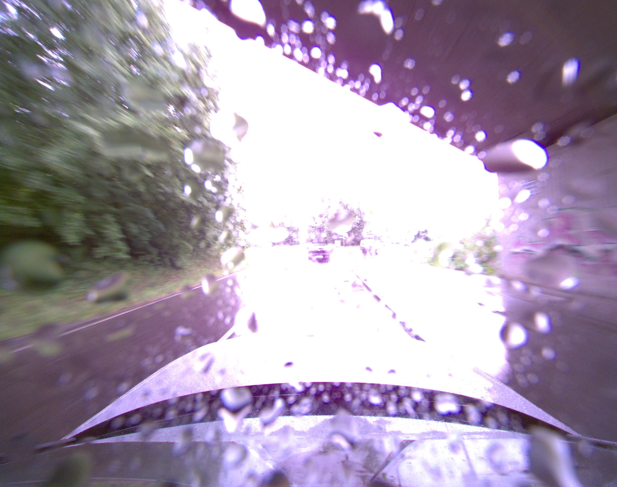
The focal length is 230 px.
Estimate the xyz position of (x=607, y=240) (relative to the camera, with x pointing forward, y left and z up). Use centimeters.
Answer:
(505, -645, 4)

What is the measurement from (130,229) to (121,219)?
92 cm

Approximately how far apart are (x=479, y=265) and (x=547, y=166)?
192 inches

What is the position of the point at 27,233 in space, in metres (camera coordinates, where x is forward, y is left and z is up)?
(6.86, 8.48, 0.26)

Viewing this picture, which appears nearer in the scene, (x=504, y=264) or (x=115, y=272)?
(x=504, y=264)

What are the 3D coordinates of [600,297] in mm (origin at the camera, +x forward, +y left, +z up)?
(4961, -6179, -1168)

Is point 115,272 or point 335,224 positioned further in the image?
point 335,224

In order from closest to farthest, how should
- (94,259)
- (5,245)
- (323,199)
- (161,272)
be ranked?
(5,245) < (94,259) < (161,272) < (323,199)

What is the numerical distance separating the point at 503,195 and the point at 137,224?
14058mm

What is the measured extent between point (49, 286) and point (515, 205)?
14.1m

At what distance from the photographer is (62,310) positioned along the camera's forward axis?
19.4ft

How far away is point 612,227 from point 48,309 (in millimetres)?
13271

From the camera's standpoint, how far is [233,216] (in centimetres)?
1530

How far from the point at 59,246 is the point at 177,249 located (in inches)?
179

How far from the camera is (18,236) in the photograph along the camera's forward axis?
790 centimetres

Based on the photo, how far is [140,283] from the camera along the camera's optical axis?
9.09 meters

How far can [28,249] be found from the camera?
24.6 feet

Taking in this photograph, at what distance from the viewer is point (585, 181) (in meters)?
5.42

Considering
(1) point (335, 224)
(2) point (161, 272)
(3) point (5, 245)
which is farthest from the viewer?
(1) point (335, 224)

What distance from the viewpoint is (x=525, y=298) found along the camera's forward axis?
522 cm

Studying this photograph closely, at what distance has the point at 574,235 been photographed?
224 inches

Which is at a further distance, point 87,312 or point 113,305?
point 113,305

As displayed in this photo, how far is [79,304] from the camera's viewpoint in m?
6.60
